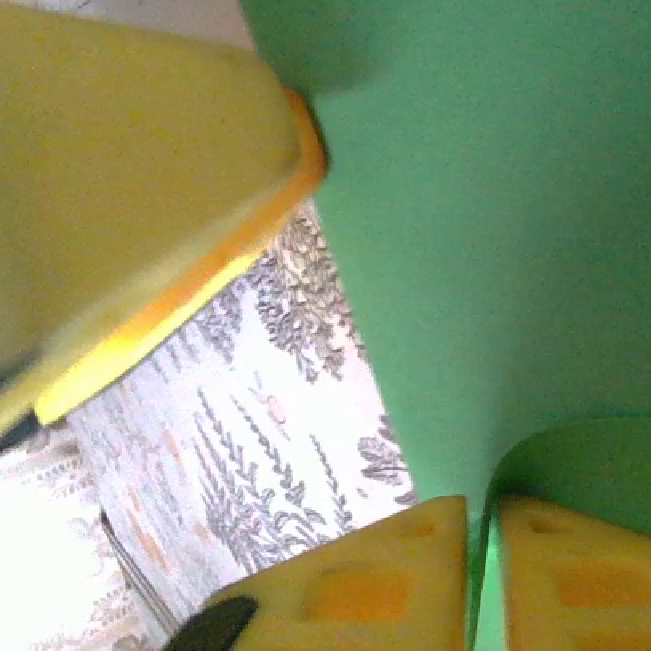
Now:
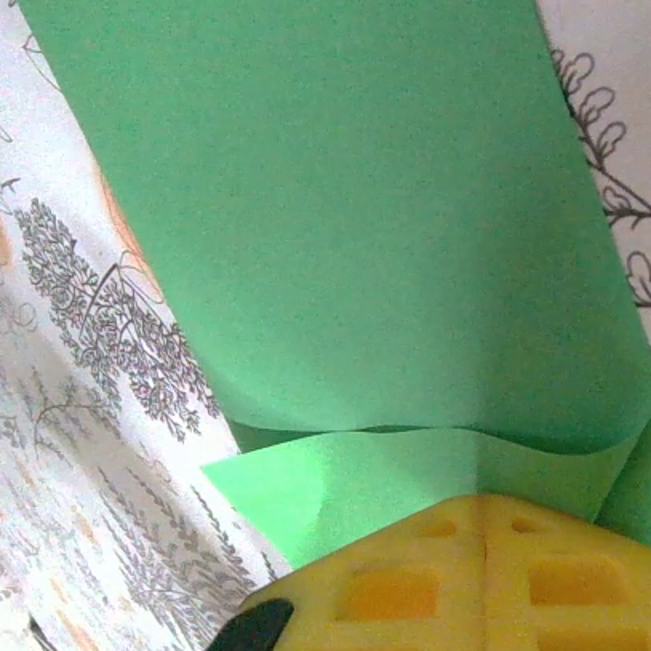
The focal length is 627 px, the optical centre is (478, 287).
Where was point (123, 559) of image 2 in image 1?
[208, 488]
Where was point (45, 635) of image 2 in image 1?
[114, 530]
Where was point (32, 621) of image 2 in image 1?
[103, 514]
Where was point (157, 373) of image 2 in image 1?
[296, 295]
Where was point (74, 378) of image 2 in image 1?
hidden
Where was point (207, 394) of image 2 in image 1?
[360, 332]
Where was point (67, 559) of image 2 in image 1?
[147, 470]
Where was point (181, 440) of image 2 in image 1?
[310, 380]
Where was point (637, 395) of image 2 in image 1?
moved
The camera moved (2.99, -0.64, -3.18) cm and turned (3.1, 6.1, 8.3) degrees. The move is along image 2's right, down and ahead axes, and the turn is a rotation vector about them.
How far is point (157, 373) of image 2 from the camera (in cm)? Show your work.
Match in image 1: (296, 295)
Lens distortion: small
Corrected for the turn = (296, 295) rotated by (-3.1, -6.1, -8.3) degrees = (226, 362)
Parallax in x = 226 - 157 = 69 px
Pixels from centre = 226 - 478 = -252 px
Depth = (focal length * move right - pixels from centre * move ahead) / parallax = (627 * 2.99 - (-252) * (-3.18)) / 69 = (1874.73 - 801.36) / 69 = 1073.37 / 69 = 15.6 cm
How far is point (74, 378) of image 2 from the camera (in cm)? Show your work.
Match in image 1: hidden, so can't triangulate
Depth by eye ≈ 18.8 cm
